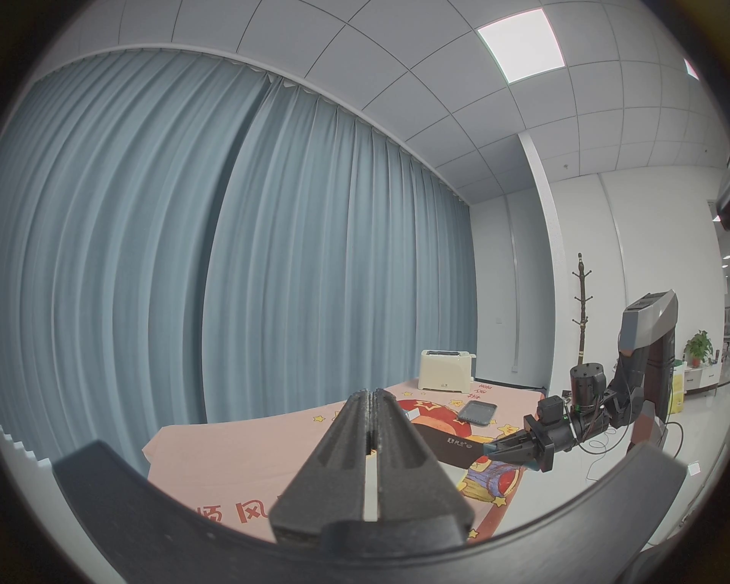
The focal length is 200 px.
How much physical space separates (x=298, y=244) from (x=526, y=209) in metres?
3.153

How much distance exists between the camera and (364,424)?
2.64 inches

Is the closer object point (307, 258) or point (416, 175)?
point (307, 258)

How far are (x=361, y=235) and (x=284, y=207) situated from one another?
0.588 meters

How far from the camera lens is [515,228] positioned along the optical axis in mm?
2411

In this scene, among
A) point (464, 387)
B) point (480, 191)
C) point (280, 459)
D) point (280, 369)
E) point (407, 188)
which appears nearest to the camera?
point (280, 459)

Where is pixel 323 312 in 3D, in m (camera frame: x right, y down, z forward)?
(-0.254, 0.132, 1.211)

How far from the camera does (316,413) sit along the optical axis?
57.6 cm

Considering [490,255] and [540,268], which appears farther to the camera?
[490,255]

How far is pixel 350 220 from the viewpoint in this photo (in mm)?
1396

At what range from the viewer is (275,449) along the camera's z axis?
1.198 feet

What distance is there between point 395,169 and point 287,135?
1119mm

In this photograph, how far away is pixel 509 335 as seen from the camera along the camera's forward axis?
2.387 metres

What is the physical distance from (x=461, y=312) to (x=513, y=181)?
6.729 ft

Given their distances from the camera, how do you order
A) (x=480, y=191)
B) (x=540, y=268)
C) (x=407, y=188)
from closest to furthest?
(x=407, y=188) → (x=540, y=268) → (x=480, y=191)

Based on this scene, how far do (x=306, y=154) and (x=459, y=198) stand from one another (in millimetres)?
2559

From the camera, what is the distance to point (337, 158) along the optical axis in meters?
1.365

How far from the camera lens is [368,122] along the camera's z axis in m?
1.584

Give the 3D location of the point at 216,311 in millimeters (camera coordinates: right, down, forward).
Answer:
(-696, 96, 795)

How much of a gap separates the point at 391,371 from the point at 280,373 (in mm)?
909

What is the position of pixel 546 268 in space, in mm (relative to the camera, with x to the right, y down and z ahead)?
(2441, -313, 2055)

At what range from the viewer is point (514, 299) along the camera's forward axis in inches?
93.90

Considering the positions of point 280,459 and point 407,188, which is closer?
point 280,459
